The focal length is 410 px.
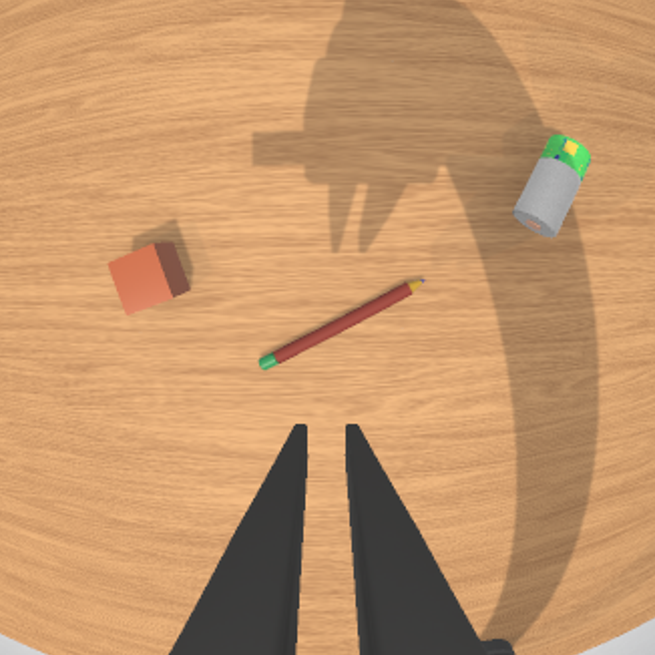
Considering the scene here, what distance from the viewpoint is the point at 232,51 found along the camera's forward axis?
21.8 cm

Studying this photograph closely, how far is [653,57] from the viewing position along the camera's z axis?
0.705 feet

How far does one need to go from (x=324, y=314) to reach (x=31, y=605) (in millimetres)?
547

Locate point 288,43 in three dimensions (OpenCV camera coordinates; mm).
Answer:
(-26, -183, 218)

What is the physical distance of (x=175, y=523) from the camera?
0.986ft

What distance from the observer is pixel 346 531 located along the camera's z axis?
0.993 feet

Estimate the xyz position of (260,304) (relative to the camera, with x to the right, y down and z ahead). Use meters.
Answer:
(-0.043, -0.014, 0.258)

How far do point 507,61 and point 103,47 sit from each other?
11.56 inches

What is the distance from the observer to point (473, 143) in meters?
0.236

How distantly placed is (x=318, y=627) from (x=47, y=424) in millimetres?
314

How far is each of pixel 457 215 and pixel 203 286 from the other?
6.71 inches

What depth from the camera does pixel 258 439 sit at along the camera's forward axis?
0.921 ft

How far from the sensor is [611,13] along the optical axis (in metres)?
0.206

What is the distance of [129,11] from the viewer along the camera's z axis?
20.6cm

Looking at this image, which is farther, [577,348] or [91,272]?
[577,348]
